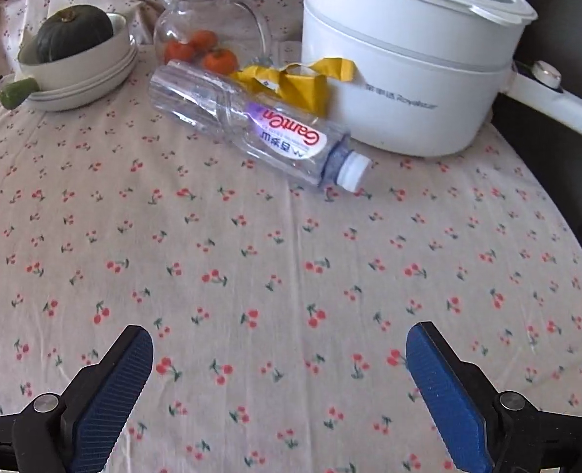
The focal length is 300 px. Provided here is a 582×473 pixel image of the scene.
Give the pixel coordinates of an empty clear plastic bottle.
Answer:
[252,125]

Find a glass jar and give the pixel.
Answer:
[209, 28]

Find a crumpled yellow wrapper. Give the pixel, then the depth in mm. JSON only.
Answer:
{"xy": [301, 79], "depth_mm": 277}

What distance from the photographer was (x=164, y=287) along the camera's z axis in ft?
0.779

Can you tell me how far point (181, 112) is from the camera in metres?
0.313

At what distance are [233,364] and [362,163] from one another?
0.577 ft

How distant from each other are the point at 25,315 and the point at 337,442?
24.7 centimetres

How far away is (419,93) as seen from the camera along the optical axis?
0.261 meters

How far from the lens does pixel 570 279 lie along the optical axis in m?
0.254

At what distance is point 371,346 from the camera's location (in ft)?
0.736

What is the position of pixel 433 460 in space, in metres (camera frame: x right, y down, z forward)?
(0.096, 0.150, 0.180)

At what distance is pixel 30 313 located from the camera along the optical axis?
207 mm

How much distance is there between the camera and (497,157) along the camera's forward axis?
1.124 feet

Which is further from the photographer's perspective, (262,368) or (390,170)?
(390,170)

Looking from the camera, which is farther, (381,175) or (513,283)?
(381,175)

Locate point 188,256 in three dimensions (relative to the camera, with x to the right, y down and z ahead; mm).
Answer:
(-78, 16, 253)

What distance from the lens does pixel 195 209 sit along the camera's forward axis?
27.8cm

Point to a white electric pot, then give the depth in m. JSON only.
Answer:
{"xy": [403, 58], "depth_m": 0.240}

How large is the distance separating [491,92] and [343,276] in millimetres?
215

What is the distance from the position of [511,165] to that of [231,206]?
1.048ft

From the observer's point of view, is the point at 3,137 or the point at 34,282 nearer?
the point at 34,282
